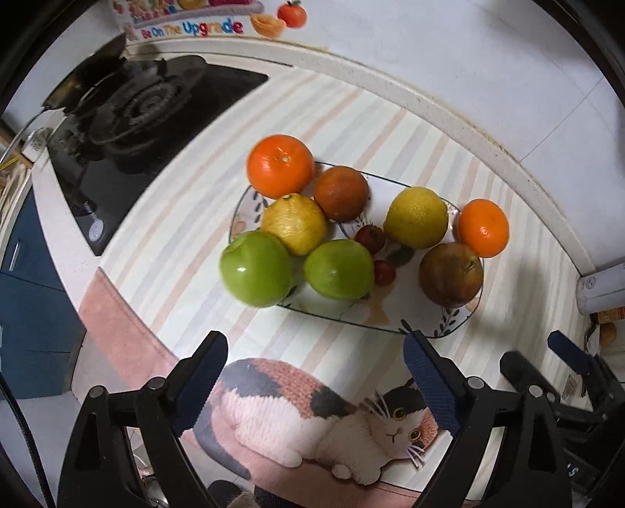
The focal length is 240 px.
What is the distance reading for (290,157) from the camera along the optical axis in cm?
19.4

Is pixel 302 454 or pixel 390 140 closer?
pixel 302 454

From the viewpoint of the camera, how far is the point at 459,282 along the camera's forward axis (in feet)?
0.606

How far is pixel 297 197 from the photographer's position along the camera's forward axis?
0.634ft

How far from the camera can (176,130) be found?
0.283m

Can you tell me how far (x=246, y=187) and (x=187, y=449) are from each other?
0.324 meters

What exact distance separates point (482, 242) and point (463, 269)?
0.040 metres

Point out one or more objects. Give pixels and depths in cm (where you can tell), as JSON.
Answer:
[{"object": "plate", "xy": [447, 330], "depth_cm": 20.8}, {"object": "green apple", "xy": [337, 269], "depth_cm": 18.9}, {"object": "colourful sticker", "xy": [195, 23]}, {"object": "lemon", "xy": [416, 217], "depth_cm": 19.8}, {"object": "brown apple", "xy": [449, 273], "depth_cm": 18.7}, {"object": "black gas stove", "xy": [129, 113]}]

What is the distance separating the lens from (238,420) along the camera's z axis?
0.204m

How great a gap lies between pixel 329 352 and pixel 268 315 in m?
0.071

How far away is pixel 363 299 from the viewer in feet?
0.755

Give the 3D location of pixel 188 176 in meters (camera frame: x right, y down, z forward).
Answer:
(-0.164, -0.116, 0.267)

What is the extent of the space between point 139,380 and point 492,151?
585 mm

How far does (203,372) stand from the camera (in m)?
0.084

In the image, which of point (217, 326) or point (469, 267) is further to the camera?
point (217, 326)

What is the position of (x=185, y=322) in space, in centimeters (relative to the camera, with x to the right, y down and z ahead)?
(-13.8, 6.0, 22.6)

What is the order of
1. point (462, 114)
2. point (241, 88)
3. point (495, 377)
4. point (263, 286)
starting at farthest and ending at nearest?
point (241, 88)
point (462, 114)
point (495, 377)
point (263, 286)

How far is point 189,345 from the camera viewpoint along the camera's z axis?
0.220 meters
